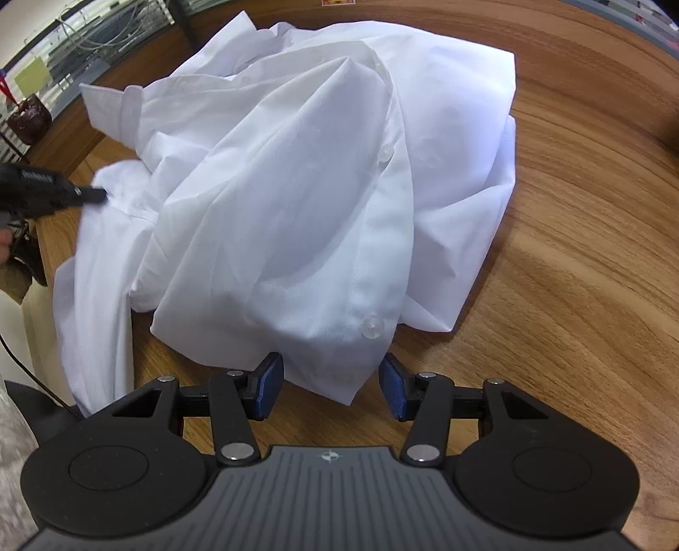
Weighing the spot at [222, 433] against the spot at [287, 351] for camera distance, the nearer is the spot at [222, 433].
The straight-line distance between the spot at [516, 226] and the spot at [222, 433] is 0.23 m.
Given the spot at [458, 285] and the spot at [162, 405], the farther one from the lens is the spot at [458, 285].
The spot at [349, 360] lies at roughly 0.13 m from the camera.
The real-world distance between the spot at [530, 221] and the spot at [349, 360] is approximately 0.18 m.
